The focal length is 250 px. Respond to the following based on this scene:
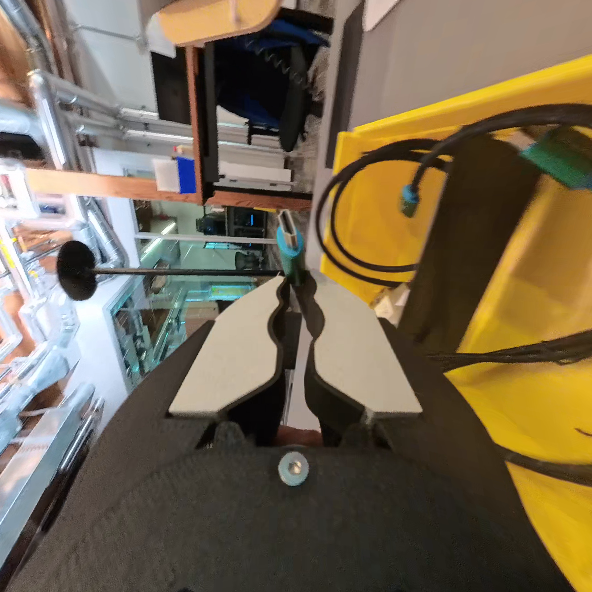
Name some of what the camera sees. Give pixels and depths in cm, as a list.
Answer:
- HDMI plug [289, 248]: 10.5 cm

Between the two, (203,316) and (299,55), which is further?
(203,316)

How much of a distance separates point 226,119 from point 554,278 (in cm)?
462.2

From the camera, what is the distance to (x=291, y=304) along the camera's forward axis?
383.8cm

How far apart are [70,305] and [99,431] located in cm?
231.5

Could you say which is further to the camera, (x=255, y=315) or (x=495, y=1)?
(x=495, y=1)

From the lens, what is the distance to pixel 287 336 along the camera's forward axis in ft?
3.847

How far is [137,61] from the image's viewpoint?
3.382m

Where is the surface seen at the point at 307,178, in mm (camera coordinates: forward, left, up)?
(3204, -145, 1522)

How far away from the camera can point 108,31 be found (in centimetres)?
319.8

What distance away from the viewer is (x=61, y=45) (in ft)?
9.746

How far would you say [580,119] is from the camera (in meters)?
0.096

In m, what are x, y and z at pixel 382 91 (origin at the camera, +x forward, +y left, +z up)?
(0.362, -0.127, 0.298)

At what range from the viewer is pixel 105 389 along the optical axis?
3.468m

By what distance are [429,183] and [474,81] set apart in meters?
0.086

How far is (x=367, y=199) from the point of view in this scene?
0.294 m

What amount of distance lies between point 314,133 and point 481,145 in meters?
3.285
